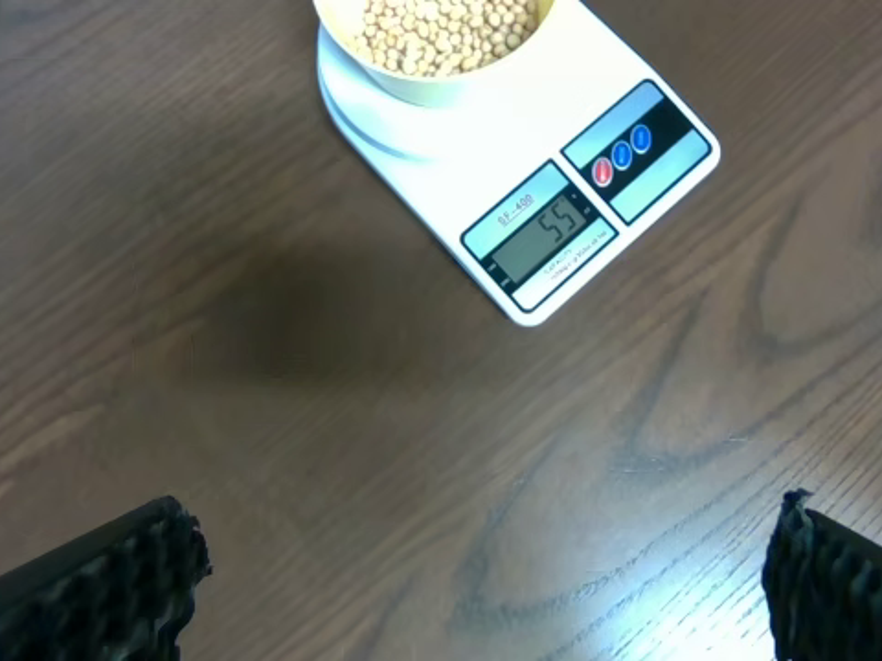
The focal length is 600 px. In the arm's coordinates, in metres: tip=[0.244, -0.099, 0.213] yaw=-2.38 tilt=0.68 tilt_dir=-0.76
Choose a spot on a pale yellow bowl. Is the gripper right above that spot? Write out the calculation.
Pale yellow bowl: at (419, 90)
Spot straight below the gripper: (500, 489)
Gap right in the picture ≈ -0.039 m
Gap up in the picture ≈ 0.185 m
Picture right, in the arm's axes = (cos(yaw), sin(yaw)) = (cos(-2.38), sin(-2.38)) = (-0.724, -0.690)
Picture up, in the arm's axes = (-sin(yaw), cos(yaw)) = (0.690, -0.724)
Move = gap right * picture right + gap up * picture up = -0.039 * (-0.724, -0.690) + 0.185 * (0.690, -0.724) = (0.156, -0.107) m
New position = tip + move = (0.244, -0.099) + (0.156, -0.107) = (0.400, -0.206) m
Length of the move = sqrt(0.156^2 + (-0.107)^2) = 0.189 m
Lined up (within 0.02 m)? 0.189 >= 0.02, so no
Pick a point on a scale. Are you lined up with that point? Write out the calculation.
Scale: at (539, 171)
Spot straight below the gripper: (500, 489)
Gap right in the picture ≈ 0.019 m
Gap up in the picture ≈ 0.167 m
Picture right, in the arm's axes = (cos(yaw), sin(yaw)) = (cos(-2.38), sin(-2.38)) = (-0.724, -0.690)
Picture up, in the arm's axes = (-sin(yaw), cos(yaw)) = (0.690, -0.724)
Move = gap right * picture right + gap up * picture up = 0.019 * (-0.724, -0.690) + 0.167 * (0.690, -0.724) = (0.101, -0.134) m
New position = tip + move = (0.244, -0.099) + (0.101, -0.134) = (0.345, -0.233) m
Length of the move = sqrt(0.101^2 + (-0.134)^2) = 0.168 m
Lined up (within 0.02 m)? 0.168 >= 0.02, so no
